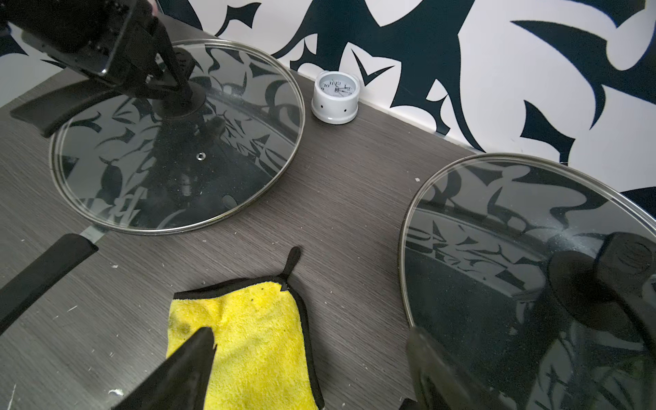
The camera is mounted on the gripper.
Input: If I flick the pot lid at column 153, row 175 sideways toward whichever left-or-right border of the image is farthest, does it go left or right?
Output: Right.
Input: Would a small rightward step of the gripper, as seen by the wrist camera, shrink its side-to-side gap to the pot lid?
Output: No.
